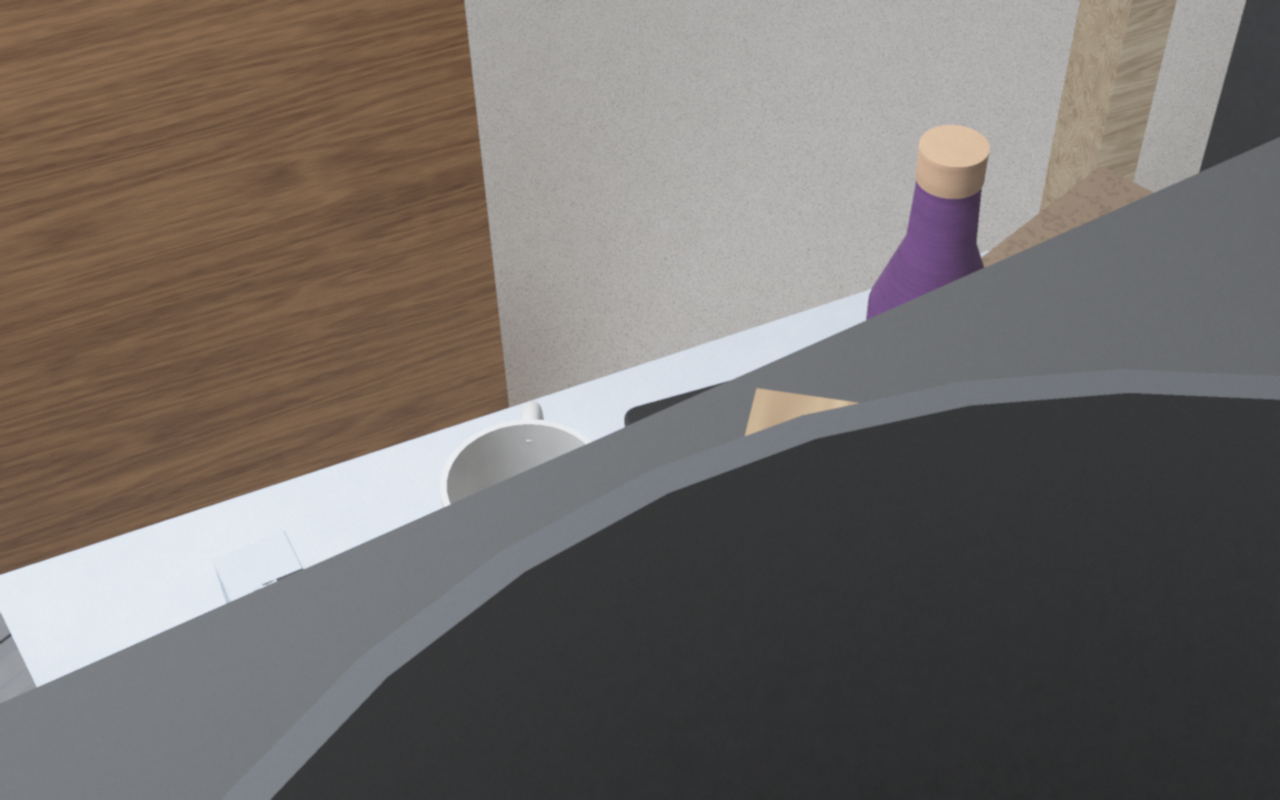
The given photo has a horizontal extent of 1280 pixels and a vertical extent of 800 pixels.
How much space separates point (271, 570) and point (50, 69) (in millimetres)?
638

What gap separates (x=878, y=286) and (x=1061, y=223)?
167mm

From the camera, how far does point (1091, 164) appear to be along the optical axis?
75.23 inches

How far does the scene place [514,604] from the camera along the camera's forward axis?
136 millimetres

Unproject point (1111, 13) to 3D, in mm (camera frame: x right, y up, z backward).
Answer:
(506, 415, -1788)

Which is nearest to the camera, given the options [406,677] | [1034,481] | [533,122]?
[406,677]

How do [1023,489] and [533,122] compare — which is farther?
[533,122]

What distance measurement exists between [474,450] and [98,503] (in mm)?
888

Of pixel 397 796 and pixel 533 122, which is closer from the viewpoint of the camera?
pixel 397 796

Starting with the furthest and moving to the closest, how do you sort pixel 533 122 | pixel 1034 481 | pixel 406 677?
pixel 533 122
pixel 1034 481
pixel 406 677

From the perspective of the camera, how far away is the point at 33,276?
4.550 feet

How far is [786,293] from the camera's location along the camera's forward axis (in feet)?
7.271

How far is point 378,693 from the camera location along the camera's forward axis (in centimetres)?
12.8

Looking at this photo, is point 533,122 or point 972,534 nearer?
point 972,534

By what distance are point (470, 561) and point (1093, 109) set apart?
1.739 m

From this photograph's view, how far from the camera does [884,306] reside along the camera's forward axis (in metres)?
0.769

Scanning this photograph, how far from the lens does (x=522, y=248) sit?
2.292 metres

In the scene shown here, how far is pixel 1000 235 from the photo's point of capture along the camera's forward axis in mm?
2291

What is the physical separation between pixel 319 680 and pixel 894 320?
118 millimetres

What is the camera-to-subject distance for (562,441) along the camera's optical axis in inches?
32.11

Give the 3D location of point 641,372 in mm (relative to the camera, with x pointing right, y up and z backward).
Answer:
(1, 16, -953)

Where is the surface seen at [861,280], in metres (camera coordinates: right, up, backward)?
(0.297, 0.160, -2.231)

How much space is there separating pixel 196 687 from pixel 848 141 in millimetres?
2275
